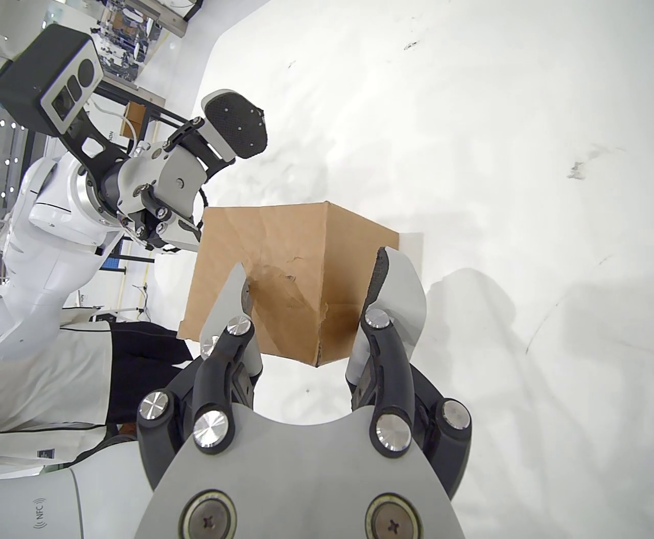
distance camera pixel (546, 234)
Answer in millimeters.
approximately 117 millimeters

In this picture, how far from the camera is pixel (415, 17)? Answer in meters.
approximately 0.186 meters

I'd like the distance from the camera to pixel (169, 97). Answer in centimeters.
approximately 309.7 centimeters

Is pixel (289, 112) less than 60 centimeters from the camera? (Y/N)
Y

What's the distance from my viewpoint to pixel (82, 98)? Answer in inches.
approximately 6.4 inches

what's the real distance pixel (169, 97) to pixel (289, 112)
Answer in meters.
approximately 3.871 meters

